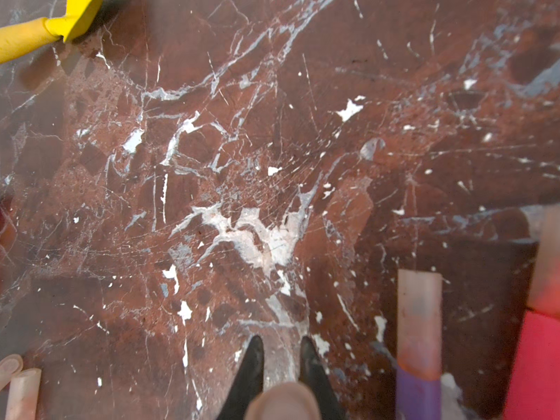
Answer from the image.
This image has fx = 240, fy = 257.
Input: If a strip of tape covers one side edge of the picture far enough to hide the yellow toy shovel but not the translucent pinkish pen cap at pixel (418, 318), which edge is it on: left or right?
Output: left
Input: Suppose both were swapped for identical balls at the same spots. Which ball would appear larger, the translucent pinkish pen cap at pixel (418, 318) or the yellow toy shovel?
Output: the translucent pinkish pen cap
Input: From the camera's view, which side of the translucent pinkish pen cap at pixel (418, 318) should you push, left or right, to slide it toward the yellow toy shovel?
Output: right
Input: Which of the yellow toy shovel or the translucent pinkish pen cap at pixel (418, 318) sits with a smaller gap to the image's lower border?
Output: the translucent pinkish pen cap
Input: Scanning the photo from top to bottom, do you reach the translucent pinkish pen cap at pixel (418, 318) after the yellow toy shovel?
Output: yes
